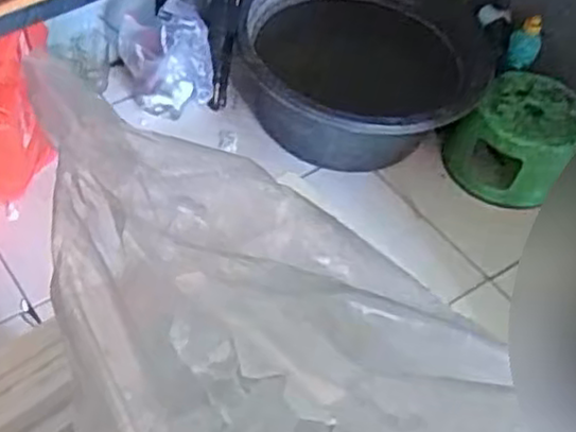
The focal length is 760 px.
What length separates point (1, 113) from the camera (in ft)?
4.01

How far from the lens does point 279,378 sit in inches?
16.48

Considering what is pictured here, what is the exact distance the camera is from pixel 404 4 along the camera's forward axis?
6.032 feet

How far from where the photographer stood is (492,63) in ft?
6.21

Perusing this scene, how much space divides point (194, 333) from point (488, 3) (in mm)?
1532

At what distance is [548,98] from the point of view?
166.6 cm

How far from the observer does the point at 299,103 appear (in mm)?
1549

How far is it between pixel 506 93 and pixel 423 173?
0.762 feet

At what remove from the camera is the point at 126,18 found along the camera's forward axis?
165.8 cm

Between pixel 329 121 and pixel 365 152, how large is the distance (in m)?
0.11

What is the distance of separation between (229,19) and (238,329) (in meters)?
1.30

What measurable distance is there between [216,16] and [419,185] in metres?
0.56

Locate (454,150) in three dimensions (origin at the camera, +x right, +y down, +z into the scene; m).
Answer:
(0.337, -0.135, 1.670)

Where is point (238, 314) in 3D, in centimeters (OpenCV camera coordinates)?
(-2.7, 5.3, 41.0)

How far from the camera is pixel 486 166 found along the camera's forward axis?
66.06 inches

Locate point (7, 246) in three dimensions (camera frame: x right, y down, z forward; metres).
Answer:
(-0.565, 0.062, 1.465)

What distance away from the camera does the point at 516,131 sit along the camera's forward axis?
5.430 ft
